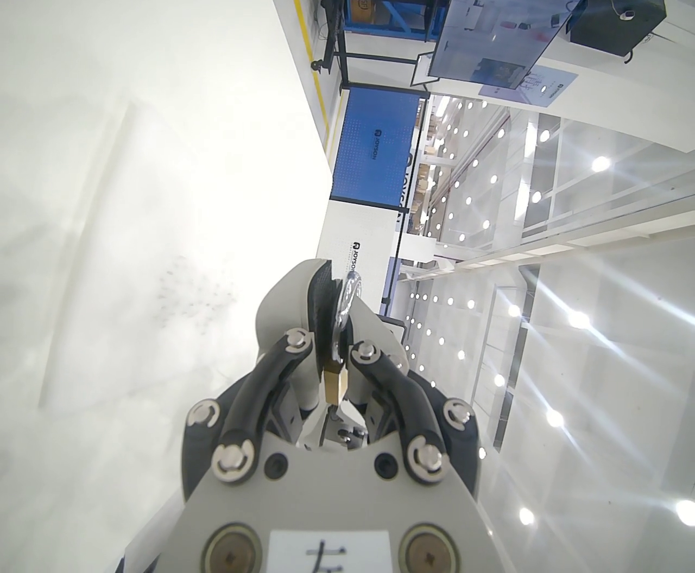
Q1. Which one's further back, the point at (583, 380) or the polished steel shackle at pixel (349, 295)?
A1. point at (583, 380)

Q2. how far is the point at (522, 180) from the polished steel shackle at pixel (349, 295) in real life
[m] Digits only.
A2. 5.69

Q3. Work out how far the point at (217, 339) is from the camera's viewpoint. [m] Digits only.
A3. 0.32

